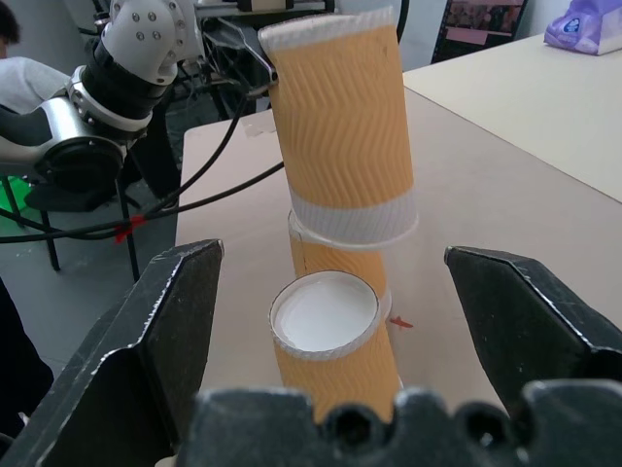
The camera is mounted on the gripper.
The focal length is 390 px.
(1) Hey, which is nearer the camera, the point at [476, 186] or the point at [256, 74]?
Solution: The point at [256, 74]
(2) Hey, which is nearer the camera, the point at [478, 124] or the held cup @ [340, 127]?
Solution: The held cup @ [340, 127]
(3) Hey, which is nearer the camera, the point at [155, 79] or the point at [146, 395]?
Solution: The point at [146, 395]
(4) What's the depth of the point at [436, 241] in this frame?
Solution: 32.8 cm
